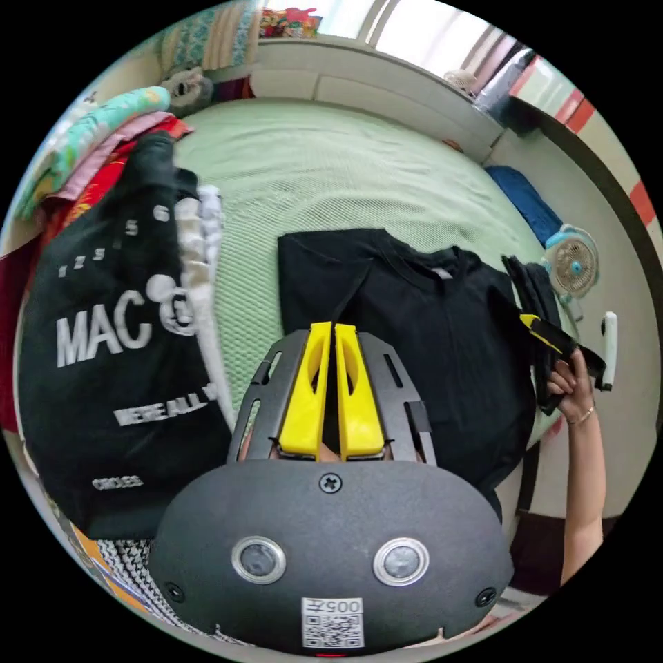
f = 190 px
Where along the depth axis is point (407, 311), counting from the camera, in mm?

315

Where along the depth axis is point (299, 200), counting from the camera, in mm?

323

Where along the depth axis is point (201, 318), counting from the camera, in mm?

144

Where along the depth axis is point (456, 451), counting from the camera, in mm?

267

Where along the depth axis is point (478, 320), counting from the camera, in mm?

353

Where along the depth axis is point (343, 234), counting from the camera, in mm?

317

